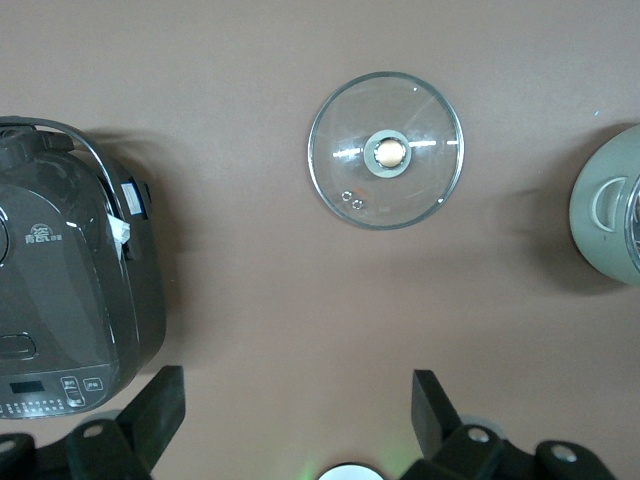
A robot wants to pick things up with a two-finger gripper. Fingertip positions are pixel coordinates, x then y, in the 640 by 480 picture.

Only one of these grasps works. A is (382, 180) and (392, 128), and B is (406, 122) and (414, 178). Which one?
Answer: A

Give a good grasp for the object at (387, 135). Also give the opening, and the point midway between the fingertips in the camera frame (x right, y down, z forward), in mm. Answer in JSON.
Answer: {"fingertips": [[379, 125], [392, 182]], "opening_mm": 90, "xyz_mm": [97, -139, 599]}

